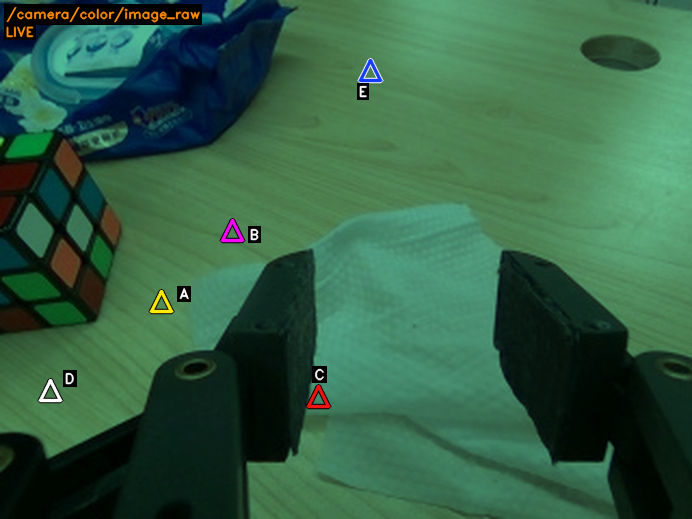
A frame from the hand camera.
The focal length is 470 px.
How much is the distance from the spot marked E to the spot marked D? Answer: about 25.2 centimeters
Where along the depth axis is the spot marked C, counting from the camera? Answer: about 16.4 centimeters
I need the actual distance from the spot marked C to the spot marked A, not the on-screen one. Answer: about 8.4 centimeters
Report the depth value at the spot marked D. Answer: about 18.0 centimeters
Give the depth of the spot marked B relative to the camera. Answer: about 22.6 centimeters
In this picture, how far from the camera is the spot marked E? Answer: about 31.0 centimeters
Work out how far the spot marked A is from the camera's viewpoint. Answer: about 20.3 centimeters
